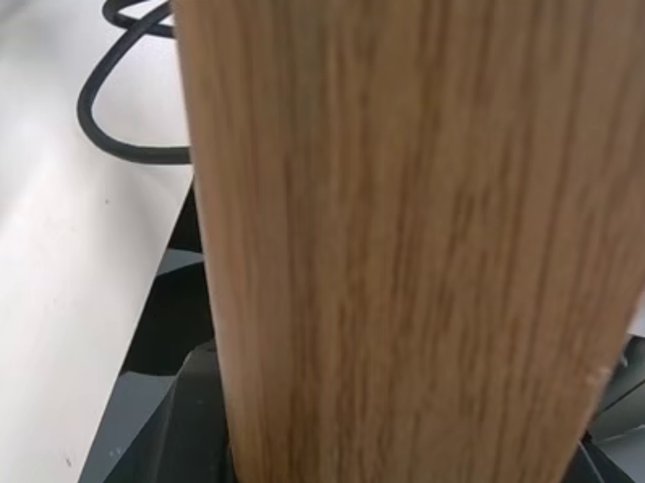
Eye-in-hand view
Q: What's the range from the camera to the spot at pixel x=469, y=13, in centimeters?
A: 4.6 centimeters
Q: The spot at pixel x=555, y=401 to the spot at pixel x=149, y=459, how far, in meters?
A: 0.040 meters
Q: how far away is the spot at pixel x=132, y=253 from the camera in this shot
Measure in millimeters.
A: 349 millimeters
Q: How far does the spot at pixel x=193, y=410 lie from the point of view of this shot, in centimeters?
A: 6.8 centimeters
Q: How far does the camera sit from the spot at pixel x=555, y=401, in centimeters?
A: 5.6 centimeters
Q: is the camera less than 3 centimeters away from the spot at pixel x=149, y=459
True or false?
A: False
